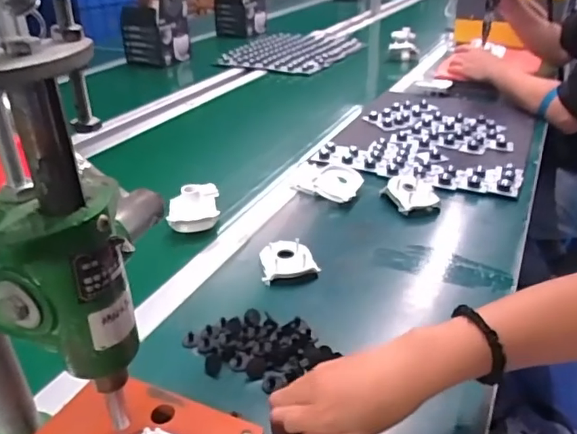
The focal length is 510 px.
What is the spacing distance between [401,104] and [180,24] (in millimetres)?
869

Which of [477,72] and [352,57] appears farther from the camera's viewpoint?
[352,57]

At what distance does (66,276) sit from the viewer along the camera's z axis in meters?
0.254

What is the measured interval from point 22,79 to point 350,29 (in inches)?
79.58

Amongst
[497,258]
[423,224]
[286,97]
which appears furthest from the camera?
[286,97]

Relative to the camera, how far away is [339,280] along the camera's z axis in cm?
63.0

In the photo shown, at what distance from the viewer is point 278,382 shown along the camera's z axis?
48.7 cm

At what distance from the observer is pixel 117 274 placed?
10.62 inches

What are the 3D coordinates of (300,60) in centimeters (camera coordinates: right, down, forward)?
(3.6, -48.3, 157.7)

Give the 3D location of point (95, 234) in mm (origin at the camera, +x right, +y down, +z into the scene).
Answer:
(-95, 9, 252)

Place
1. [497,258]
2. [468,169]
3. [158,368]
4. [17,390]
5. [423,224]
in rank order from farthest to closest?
[468,169], [423,224], [497,258], [158,368], [17,390]

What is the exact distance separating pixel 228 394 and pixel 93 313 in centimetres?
25.7

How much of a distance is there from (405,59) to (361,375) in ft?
4.427

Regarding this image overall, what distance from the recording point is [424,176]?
0.833 m

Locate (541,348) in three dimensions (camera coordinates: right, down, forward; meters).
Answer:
(0.207, 0.108, 0.419)

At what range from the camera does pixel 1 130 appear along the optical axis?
0.247m

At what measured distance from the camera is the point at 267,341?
52.8 centimetres

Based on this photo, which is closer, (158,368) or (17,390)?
(17,390)

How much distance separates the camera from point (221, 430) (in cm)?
37.0

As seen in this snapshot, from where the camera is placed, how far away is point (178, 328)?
0.556 m

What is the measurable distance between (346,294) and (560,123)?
2.390ft

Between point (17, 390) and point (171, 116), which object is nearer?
point (17, 390)

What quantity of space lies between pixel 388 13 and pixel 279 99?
1305mm
